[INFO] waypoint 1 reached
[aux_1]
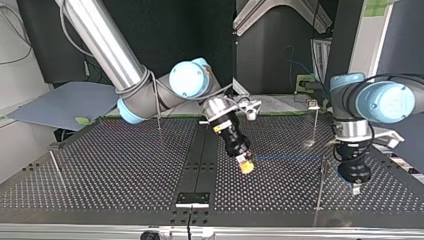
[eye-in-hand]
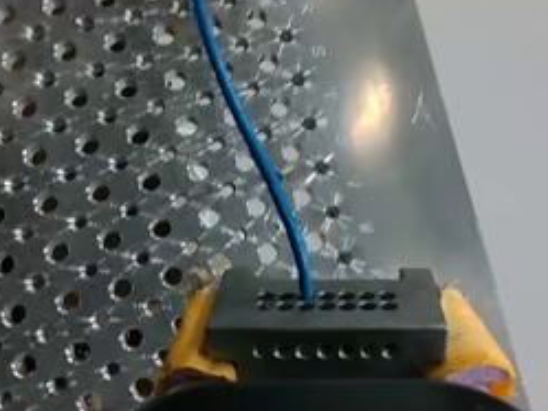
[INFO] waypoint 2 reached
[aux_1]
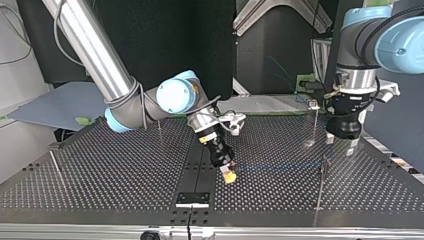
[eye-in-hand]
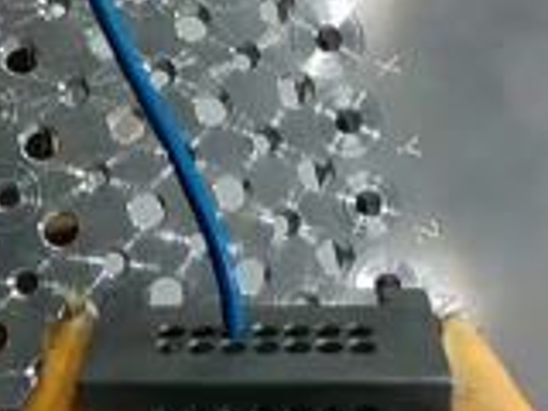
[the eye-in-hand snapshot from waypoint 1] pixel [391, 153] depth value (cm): 28.5
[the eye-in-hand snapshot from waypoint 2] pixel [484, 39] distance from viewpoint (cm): 24.8
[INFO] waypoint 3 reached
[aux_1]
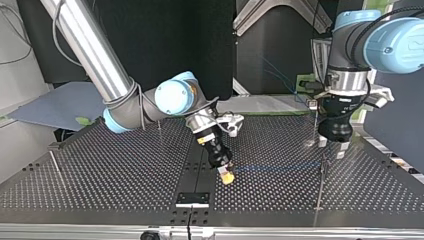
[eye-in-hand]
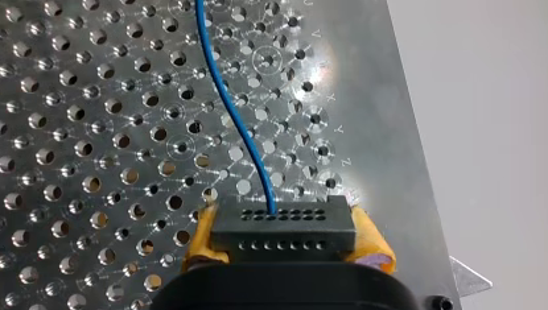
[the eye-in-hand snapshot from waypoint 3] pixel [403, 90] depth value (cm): 24.7
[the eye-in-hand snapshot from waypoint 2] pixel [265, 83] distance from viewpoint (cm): 23.9
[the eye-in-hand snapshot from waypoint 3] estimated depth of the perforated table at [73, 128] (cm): 21.9
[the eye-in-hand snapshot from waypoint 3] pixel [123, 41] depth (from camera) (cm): 22.7
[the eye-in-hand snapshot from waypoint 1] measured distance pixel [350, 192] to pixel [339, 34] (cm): 7.0
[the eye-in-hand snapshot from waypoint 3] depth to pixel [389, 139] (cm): 24.3
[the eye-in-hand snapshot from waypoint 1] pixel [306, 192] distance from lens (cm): 27.8
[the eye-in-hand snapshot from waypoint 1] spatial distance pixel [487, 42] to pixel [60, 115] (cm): 18.9
